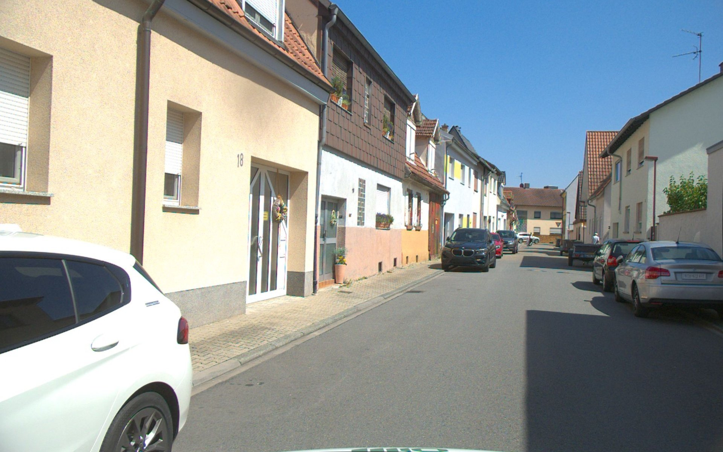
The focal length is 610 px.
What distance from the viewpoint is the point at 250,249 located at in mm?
10960

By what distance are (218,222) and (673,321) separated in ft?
28.3

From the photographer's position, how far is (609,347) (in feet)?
27.3

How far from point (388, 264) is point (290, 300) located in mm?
8636

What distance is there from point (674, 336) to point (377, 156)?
10396mm

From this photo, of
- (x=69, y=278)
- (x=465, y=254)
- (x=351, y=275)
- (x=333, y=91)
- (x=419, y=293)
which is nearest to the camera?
(x=69, y=278)

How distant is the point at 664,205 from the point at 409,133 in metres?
11.0

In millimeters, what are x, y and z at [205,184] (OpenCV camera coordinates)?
(-2300, -511, 8639)

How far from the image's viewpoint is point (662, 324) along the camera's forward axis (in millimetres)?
10980

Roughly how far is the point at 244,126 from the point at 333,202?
5.62 meters

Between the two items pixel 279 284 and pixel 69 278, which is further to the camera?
pixel 279 284

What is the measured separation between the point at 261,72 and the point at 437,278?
36.0 ft

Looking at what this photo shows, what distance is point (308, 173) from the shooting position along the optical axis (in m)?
12.6

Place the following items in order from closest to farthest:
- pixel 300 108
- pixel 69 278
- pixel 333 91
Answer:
pixel 69 278
pixel 300 108
pixel 333 91

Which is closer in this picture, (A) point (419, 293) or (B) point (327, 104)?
(B) point (327, 104)

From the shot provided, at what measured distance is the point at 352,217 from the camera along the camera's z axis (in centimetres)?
1611

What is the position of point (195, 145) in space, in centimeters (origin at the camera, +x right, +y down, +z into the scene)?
(-240, -103, 851)

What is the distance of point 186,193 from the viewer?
8536mm

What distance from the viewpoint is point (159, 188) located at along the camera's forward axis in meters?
7.59

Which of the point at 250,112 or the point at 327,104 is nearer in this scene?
the point at 250,112

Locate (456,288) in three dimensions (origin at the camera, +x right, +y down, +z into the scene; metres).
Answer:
(2.41, 1.70, 16.40)

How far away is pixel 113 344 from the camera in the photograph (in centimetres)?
295

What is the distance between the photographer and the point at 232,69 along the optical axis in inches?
364
